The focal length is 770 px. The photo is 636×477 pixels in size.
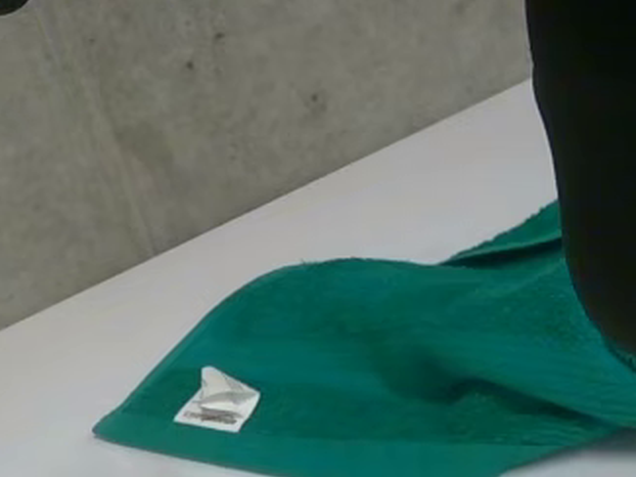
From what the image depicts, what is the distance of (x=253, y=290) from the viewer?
504mm

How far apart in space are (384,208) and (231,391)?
27.3cm

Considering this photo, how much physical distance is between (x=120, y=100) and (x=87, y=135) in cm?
4.4

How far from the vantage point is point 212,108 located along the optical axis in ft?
2.36

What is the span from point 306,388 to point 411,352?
65 millimetres

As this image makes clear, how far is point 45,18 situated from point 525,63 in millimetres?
541

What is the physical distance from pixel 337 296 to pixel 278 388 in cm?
6.4

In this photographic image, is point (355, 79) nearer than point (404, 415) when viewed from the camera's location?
No

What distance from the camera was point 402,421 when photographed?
39.2 cm

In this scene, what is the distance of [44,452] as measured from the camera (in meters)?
0.46

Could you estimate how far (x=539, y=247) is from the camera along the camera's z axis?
0.45 meters

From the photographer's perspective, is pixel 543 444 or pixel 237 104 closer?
pixel 543 444

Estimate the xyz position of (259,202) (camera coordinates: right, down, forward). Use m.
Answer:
(-0.060, -0.036, 0.764)

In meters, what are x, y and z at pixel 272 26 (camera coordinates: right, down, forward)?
(-0.044, -0.204, 0.736)

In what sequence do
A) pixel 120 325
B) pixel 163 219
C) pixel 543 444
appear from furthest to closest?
1. pixel 163 219
2. pixel 120 325
3. pixel 543 444

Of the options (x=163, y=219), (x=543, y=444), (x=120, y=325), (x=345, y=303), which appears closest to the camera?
(x=543, y=444)

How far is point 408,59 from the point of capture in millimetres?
822

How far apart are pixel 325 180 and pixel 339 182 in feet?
0.07

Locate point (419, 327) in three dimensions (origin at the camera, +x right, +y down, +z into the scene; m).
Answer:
(0.052, 0.046, 0.407)

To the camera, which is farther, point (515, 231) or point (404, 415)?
point (515, 231)

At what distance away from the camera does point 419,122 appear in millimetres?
844

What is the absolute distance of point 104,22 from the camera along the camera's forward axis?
65.3 centimetres

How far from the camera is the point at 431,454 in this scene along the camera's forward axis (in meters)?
0.37
